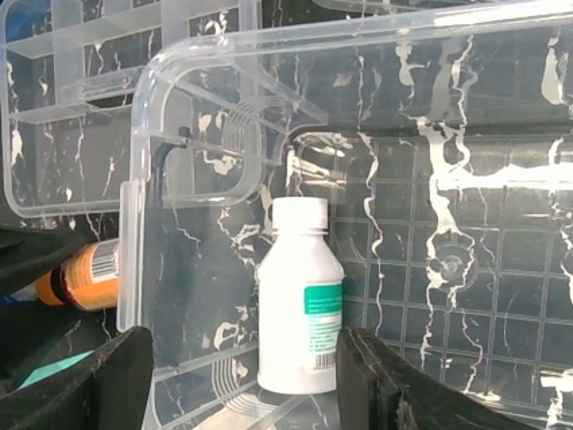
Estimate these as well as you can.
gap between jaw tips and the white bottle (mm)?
Approx. 117 millimetres

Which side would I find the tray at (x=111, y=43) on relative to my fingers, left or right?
Left

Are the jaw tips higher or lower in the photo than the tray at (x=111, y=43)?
Lower

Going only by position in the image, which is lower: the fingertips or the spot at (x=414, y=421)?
The spot at (x=414, y=421)

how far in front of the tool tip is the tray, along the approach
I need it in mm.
Approx. 273 millimetres

